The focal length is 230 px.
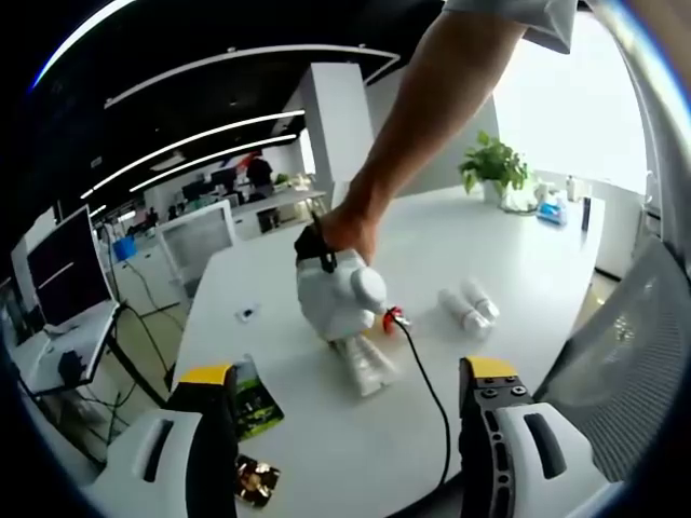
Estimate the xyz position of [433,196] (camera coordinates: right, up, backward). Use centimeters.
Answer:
(52.0, 38.6, -132.3)

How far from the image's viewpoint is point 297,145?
553.3 centimetres

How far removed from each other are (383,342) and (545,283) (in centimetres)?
38.5

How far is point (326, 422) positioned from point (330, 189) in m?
2.895

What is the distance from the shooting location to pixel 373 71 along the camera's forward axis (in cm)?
285.7

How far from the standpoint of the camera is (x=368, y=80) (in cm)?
310.9

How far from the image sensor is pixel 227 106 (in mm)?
2996

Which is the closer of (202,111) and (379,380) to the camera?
(379,380)

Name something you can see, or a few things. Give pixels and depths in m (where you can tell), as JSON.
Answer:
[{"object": "green packet", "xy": [254, 401], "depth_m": 0.256}, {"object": "white tube", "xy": [365, 367], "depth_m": 0.298}, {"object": "bench", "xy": [518, 259], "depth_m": 0.479}, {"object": "potted plant", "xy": [495, 169], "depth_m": 0.882}, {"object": "small red bottle", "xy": [391, 318], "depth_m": 0.347}, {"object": "gold sachet", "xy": [257, 479]}]

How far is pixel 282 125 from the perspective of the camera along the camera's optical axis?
16.706 ft

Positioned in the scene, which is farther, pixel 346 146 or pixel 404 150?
pixel 346 146

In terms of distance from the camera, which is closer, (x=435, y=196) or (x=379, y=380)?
(x=379, y=380)

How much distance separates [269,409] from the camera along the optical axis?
24.5cm

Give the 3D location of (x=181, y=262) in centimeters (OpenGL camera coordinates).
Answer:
(-88.7, -2.0, -97.7)

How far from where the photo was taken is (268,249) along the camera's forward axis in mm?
880

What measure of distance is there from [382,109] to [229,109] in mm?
2825

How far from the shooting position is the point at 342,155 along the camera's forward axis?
9.053ft

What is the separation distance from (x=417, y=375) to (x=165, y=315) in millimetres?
2794
